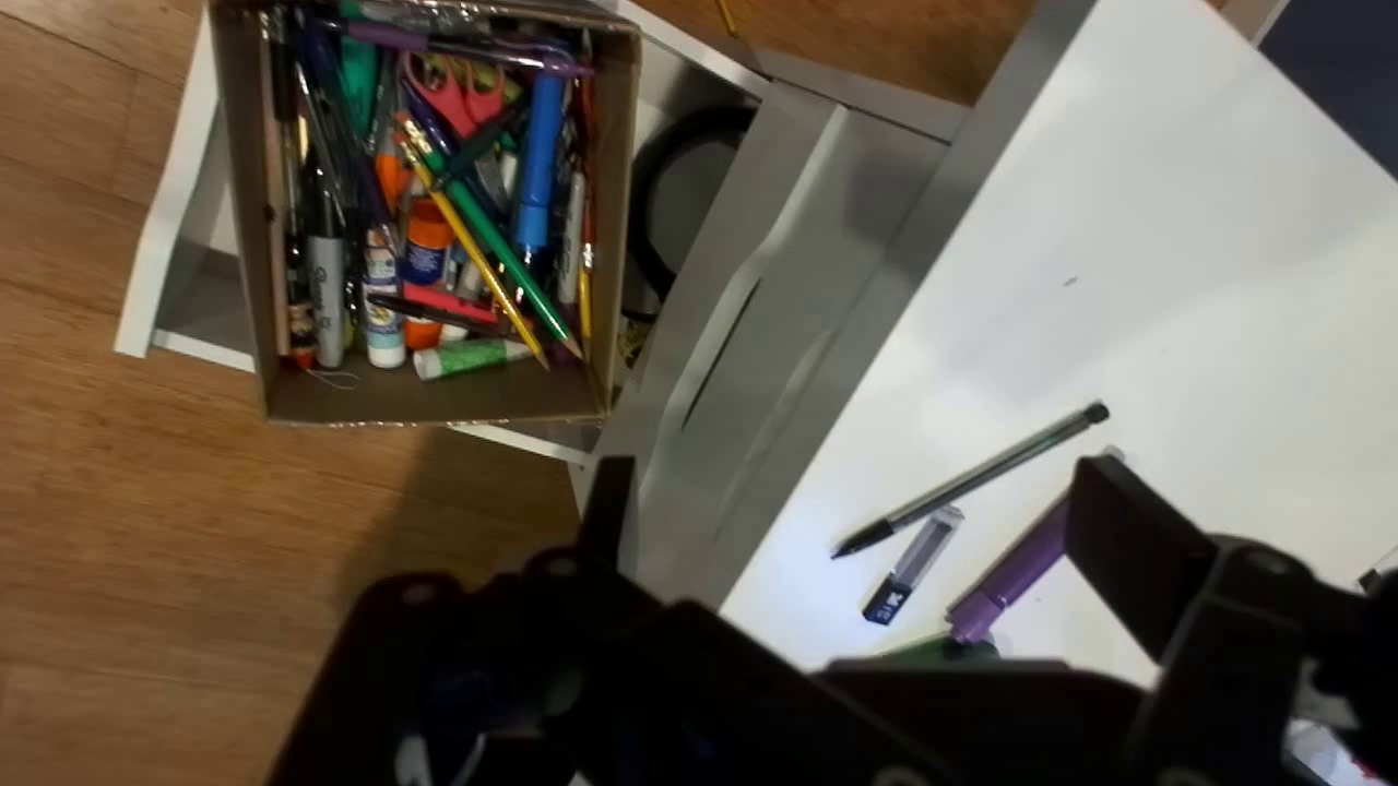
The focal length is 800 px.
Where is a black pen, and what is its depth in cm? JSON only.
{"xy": [1079, 421], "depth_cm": 36.9}
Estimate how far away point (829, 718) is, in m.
0.076
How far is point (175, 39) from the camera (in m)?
0.809
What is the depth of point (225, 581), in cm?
111.8
